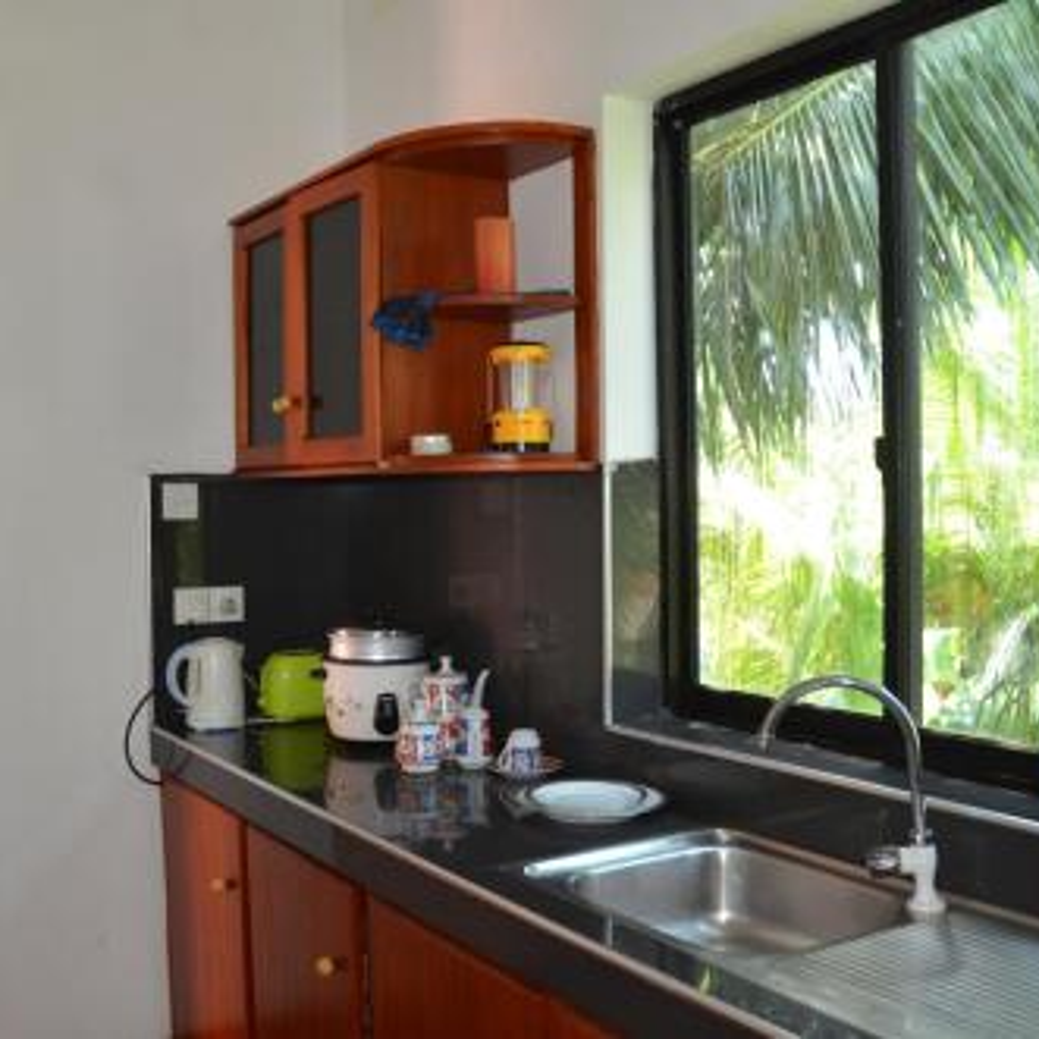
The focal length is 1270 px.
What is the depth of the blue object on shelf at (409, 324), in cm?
216.8
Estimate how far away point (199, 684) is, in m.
2.69
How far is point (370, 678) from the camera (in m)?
2.48
